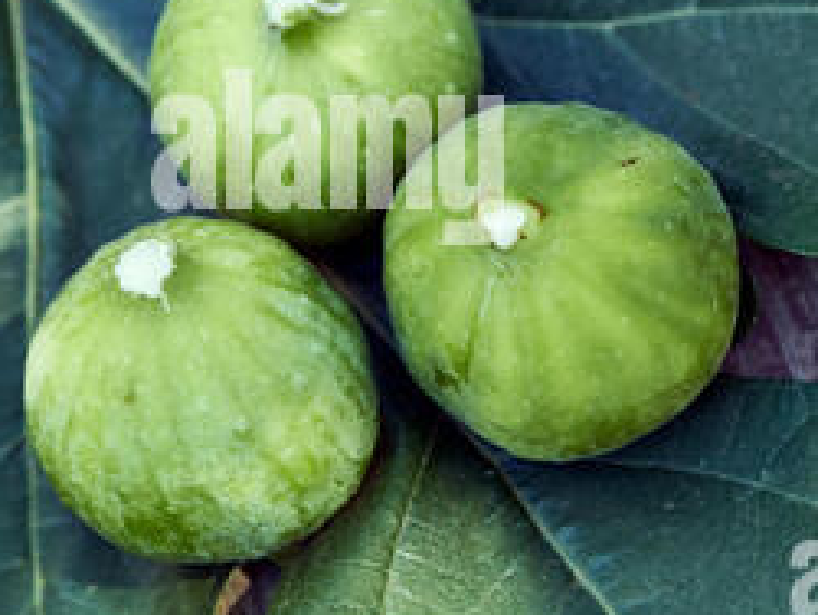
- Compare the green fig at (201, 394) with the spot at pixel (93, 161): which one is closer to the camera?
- The green fig at (201, 394)
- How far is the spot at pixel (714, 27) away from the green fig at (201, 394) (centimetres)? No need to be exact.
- Approximately 9 centimetres
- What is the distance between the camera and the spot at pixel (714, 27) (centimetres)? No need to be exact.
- Approximately 34 centimetres
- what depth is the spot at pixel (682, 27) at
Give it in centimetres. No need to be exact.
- Approximately 34 centimetres
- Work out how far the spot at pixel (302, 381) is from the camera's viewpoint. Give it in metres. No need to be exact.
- Approximately 0.32 metres
